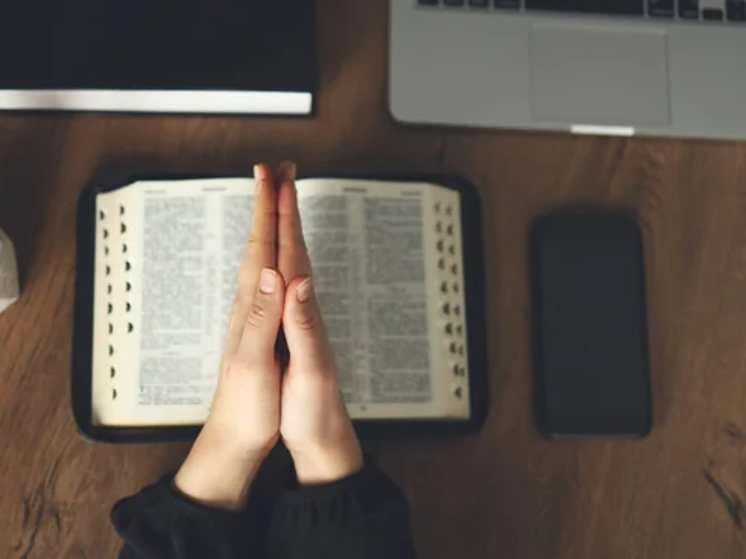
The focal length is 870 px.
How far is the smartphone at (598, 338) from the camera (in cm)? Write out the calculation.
Edges: (585, 210), (595, 437)
Physical span across the view ≈ 17.1 cm
Span in pixels = √((595 − 585)² + (437 − 210)²) = 227 px
Depth = focal length × physical span ÷ span in pixels = 870 × 17.1 ÷ 227 = 65.5 cm
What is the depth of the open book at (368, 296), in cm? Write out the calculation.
Edges: (72, 311), (483, 299)
Physical span across the view ≈ 31.1 cm
Span in pixels = √((483 − 72)² + (311 − 299)²) = 411 px
Depth = focal length × physical span ÷ span in pixels = 870 × 31.1 ÷ 411 = 65.8 cm
